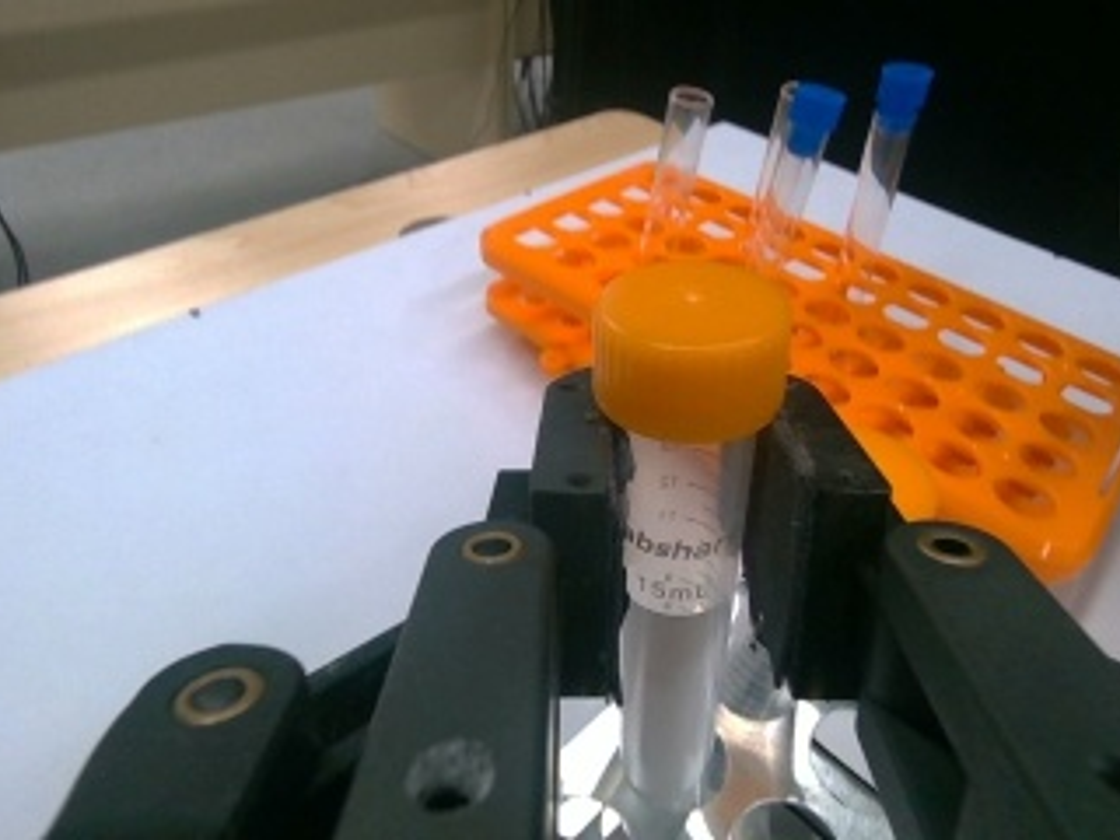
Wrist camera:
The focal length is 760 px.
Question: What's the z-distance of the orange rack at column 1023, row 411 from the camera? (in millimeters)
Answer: About 253 millimeters.

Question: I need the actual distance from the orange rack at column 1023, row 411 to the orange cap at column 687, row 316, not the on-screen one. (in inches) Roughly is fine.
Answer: About 8 inches.

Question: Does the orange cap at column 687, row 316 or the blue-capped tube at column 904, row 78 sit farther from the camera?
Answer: The blue-capped tube.

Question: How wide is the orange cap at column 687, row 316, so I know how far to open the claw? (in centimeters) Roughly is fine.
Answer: About 2 centimeters.

